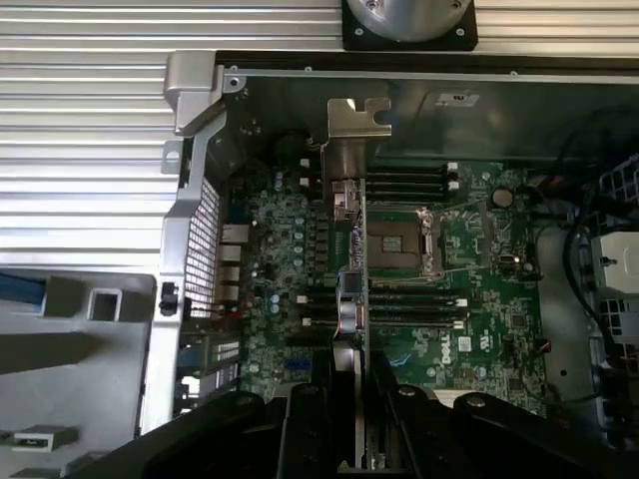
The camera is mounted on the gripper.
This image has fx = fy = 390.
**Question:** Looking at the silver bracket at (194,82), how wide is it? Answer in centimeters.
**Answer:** 3.9 centimeters.

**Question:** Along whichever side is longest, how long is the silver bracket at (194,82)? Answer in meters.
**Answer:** 0.056 meters.

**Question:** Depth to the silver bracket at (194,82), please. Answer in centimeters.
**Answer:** 25.9 centimeters.

